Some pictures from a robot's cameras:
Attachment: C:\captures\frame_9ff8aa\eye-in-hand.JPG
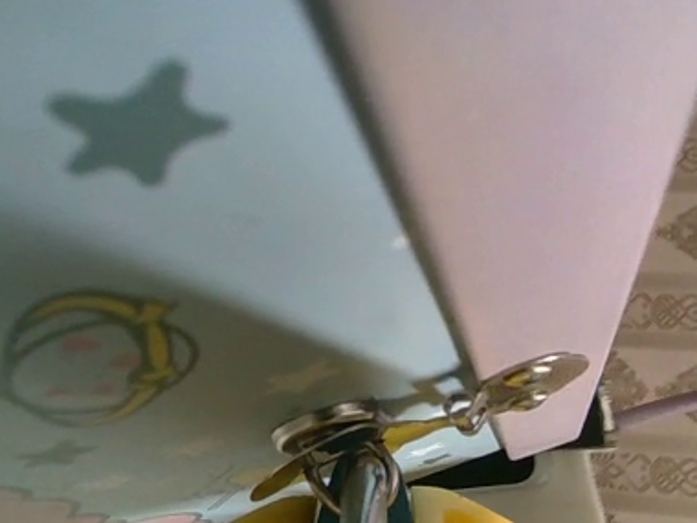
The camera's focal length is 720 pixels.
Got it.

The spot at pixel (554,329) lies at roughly 7.9 centimeters from the camera.
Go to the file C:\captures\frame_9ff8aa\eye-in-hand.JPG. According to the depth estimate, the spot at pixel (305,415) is 8.0 centimeters from the camera.
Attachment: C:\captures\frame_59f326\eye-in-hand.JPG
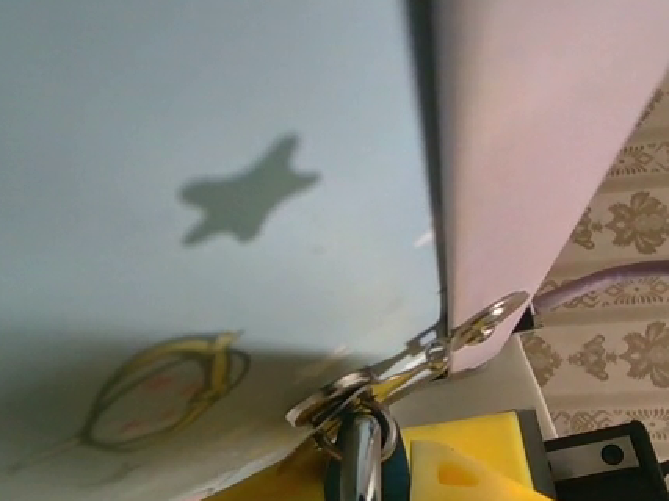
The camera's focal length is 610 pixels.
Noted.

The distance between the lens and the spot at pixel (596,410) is 63.2 centimeters.
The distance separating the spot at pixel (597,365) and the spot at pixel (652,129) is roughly 26.5 centimeters.
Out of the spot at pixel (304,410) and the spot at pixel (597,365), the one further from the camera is the spot at pixel (597,365).
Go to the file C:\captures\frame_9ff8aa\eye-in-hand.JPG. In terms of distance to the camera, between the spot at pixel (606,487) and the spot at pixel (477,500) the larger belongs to the spot at pixel (606,487).
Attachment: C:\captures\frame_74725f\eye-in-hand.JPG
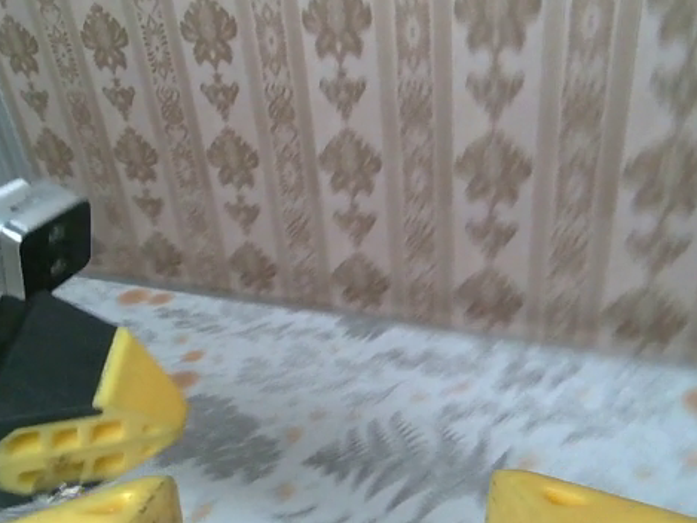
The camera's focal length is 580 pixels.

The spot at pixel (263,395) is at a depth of 52.5 centimeters.
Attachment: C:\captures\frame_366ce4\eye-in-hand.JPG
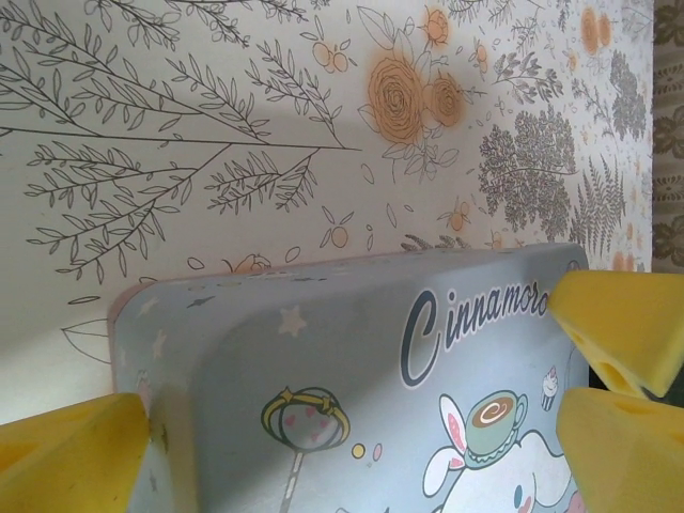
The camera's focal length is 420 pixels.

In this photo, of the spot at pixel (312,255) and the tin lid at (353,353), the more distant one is the spot at pixel (312,255).
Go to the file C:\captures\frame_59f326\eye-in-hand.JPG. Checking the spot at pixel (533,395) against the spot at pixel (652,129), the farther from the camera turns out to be the spot at pixel (652,129).
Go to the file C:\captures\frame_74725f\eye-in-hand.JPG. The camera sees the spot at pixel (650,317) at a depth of 53.9 centimeters.
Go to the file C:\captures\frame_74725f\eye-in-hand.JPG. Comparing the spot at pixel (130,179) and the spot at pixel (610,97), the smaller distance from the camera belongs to the spot at pixel (610,97).
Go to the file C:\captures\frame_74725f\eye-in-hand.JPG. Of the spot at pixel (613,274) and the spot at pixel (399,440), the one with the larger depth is the spot at pixel (613,274).
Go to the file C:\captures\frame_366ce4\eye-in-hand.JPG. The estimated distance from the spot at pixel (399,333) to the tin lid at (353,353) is 1.4 centimeters.
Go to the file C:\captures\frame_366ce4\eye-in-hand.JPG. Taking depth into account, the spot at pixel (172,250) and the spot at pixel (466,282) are 9.3 centimeters apart.
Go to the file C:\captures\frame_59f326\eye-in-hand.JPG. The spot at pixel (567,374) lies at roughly 64.4 centimeters from the camera.
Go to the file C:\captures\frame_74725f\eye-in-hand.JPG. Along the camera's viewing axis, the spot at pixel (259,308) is 66.4 centimeters out.
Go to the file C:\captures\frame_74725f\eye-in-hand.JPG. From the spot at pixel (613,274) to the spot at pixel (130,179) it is 56.0 centimeters.
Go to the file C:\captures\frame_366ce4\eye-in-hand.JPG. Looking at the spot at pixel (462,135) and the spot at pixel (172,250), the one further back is the spot at pixel (462,135).
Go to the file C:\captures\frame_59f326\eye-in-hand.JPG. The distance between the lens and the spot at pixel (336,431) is 8.2 centimeters.
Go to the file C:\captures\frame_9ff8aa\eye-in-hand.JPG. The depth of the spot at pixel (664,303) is 63.0 centimeters.
